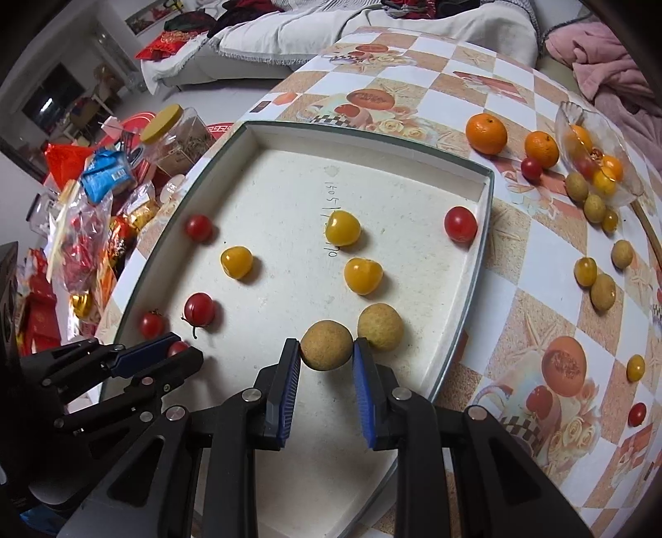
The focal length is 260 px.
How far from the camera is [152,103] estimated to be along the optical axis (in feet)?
6.003

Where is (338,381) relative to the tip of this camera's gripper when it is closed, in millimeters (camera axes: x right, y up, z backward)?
(7, -21, -12)

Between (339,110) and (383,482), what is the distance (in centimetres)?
30.3

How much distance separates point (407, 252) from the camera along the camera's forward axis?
15.7cm

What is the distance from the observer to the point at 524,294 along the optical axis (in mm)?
134

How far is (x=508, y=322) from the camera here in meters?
0.132

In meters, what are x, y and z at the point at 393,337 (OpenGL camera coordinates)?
(0.035, -0.028, -0.125)

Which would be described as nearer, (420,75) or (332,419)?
(332,419)

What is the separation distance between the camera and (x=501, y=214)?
0.154 m

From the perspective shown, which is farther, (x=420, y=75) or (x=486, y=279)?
(x=420, y=75)

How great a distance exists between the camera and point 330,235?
15.5 cm

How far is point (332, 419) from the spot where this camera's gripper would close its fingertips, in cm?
4.5

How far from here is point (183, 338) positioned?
0.564 ft

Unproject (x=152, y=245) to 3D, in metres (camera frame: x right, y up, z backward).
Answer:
(-0.177, 0.038, -0.217)

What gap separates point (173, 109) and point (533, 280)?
609 millimetres

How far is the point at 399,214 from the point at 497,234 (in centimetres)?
7.5

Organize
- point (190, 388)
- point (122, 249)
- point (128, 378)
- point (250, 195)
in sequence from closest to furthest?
point (128, 378) < point (190, 388) < point (250, 195) < point (122, 249)

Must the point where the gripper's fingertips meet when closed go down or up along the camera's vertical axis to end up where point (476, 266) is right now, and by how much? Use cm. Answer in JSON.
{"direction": "up", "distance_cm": 4.5}

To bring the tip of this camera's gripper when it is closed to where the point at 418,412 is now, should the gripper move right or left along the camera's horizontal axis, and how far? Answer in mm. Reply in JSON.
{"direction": "right", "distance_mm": 27}

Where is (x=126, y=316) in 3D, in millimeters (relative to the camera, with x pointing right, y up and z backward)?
(-158, -27, -157)

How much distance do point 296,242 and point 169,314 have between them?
0.400 ft

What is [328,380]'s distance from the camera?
0.143 meters

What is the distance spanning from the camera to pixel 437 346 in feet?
0.445

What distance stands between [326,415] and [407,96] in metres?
0.303

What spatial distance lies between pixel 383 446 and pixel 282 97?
341 mm

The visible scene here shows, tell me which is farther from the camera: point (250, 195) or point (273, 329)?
point (250, 195)

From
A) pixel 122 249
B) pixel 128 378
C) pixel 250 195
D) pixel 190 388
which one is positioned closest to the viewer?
pixel 128 378
